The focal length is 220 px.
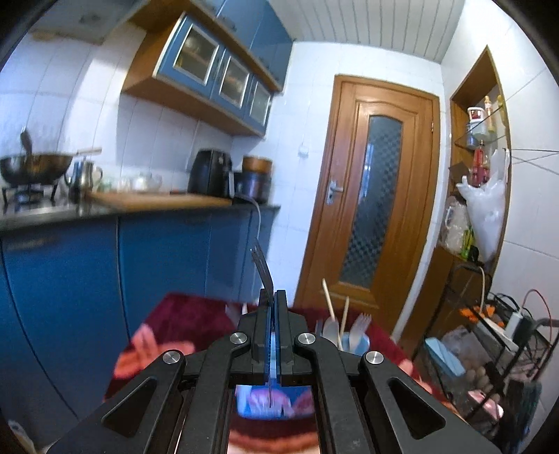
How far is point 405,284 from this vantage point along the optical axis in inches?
53.54

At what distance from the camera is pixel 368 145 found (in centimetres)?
134.2

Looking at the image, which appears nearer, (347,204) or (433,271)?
(433,271)

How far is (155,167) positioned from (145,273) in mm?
739

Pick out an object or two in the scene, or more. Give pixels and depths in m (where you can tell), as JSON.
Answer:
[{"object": "metal fork", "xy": [262, 265]}, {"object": "wooden door", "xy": [370, 196], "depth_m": 1.399}, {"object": "blue kitchen cabinet", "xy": [157, 261], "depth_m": 0.688}]

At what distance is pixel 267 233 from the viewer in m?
1.61

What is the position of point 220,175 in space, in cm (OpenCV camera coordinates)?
(-31.3, -36.5, 118.6)

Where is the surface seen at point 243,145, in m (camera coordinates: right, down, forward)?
(-0.259, -0.778, 1.673)

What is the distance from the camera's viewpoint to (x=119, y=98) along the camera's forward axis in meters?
0.69

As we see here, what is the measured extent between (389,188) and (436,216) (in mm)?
414

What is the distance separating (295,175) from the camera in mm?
1566

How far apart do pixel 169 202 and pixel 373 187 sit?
4.244ft

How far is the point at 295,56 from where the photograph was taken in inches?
54.37

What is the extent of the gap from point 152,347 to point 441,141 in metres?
1.88

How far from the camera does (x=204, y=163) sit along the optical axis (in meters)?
1.15

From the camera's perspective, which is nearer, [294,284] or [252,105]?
[252,105]

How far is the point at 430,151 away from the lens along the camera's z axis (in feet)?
3.80

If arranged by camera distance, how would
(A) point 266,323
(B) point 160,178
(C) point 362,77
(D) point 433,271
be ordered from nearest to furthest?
1. (A) point 266,323
2. (B) point 160,178
3. (D) point 433,271
4. (C) point 362,77
